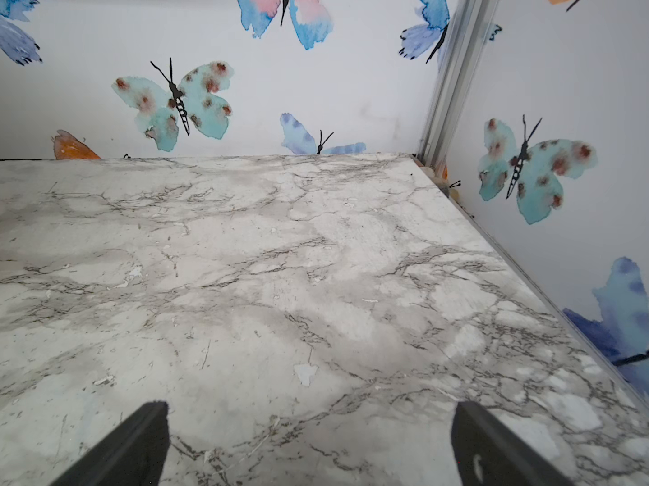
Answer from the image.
Tell me the distance between the camera and pixel [16, 274].
=> 22.8 centimeters
Tell me the distance between the camera and pixel [130, 278].
=> 24.1 centimeters
Tell me the distance between the camera and pixel [532, 300].
=> 27.6 centimeters
Tell me the distance between the camera and pixel [337, 243].
=> 30.4 centimeters
